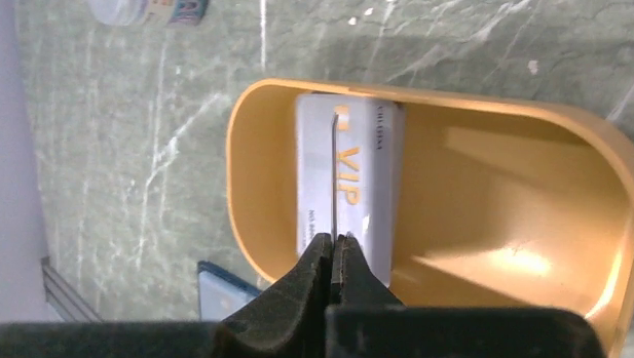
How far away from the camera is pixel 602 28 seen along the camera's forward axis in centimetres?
14.5

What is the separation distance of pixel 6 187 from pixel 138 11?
0.514m

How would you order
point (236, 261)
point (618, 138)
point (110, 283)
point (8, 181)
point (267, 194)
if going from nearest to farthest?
point (618, 138) → point (267, 194) → point (236, 261) → point (110, 283) → point (8, 181)

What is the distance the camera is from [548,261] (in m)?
0.166

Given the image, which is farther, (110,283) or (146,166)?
(110,283)

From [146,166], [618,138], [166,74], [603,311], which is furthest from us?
[146,166]

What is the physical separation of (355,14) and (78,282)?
57.0 cm

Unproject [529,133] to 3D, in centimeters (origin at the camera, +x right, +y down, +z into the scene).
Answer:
(8.1, -1.7, 16.4)

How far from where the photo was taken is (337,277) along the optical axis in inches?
3.95

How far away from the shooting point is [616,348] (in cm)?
12.6

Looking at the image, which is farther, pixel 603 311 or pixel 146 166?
pixel 146 166

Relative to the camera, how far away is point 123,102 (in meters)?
0.422

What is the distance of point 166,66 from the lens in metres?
0.356

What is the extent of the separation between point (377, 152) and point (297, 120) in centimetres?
5.3

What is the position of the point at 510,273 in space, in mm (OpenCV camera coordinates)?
(81, 39, 178)

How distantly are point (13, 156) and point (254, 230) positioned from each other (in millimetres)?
571

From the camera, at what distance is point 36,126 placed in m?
0.626

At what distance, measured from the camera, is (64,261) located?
0.650 m

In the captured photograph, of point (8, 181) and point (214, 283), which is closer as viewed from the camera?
point (214, 283)

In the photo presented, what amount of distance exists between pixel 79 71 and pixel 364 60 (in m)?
0.378

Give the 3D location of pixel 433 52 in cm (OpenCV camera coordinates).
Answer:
(5.1, -5.6, 19.3)

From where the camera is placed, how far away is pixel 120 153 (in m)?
0.446

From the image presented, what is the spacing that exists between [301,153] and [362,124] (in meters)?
0.042
